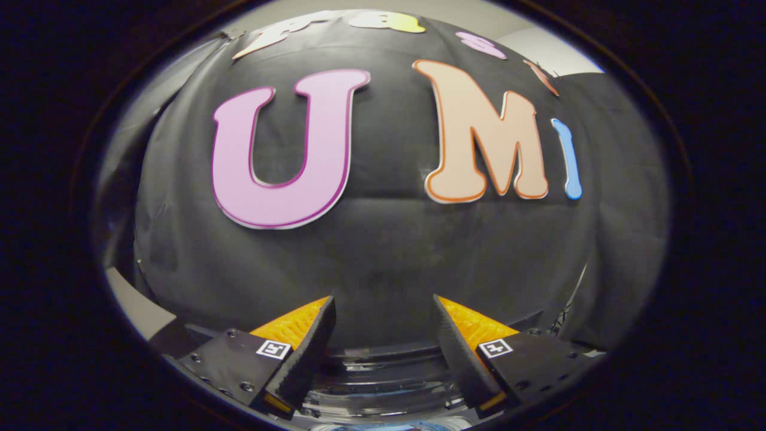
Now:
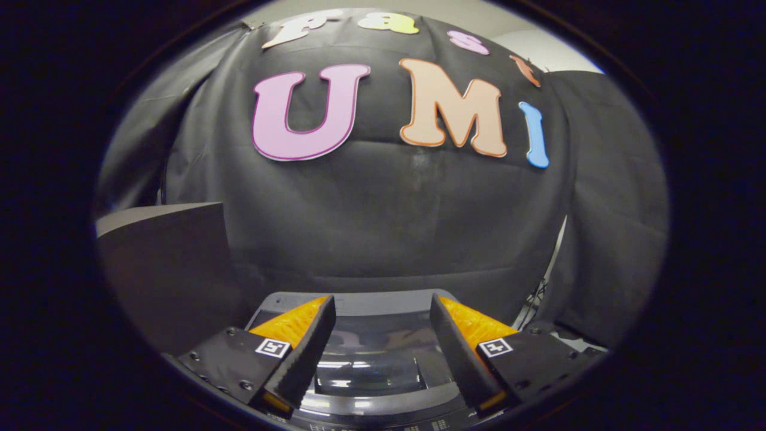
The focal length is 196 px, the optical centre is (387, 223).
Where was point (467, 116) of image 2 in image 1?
[509, 147]
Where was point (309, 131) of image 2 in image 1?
[283, 183]
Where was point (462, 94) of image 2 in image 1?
[499, 114]
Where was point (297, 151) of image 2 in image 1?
[271, 214]
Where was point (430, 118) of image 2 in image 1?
[467, 156]
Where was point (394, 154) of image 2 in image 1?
[414, 215]
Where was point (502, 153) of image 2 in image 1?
[544, 192]
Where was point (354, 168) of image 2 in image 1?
[357, 239]
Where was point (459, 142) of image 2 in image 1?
[502, 188]
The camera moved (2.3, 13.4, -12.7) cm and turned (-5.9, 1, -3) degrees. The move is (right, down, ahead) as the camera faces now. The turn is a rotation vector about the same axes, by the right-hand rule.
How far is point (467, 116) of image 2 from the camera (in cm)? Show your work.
Match in image 1: (509, 147)
Lens distortion: too large to triangulate
Estimated depth ≈ 39.6 cm
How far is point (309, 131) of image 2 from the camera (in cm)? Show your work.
Match in image 1: (283, 183)
Lens distortion: too large to triangulate
Estimated depth ≈ 37.0 cm
